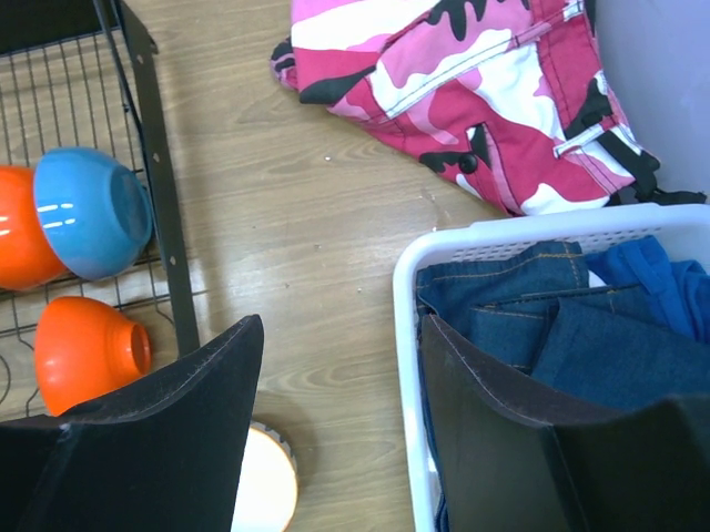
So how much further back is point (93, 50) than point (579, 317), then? Around 166 mm.
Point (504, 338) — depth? Around 319 mm.
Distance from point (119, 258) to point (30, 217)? Around 73 mm.
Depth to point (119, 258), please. Around 368 mm.
